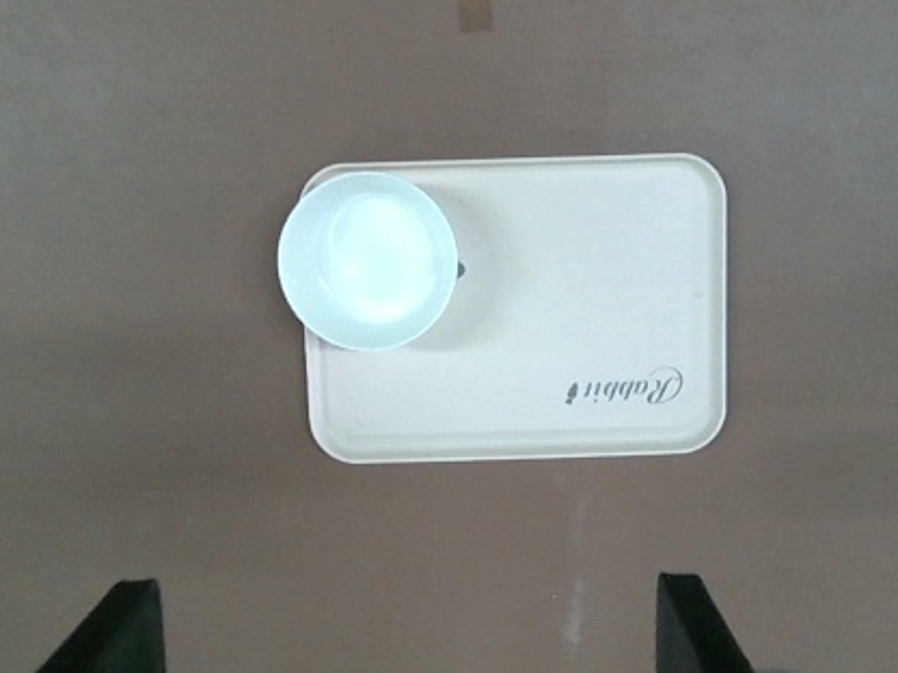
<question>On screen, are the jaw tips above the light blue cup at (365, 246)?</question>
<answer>No.</answer>
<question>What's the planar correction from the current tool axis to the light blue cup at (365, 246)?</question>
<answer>Left: 6 cm, up: 5 cm.</answer>
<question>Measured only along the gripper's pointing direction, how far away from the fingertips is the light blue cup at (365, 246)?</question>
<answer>43 cm.</answer>
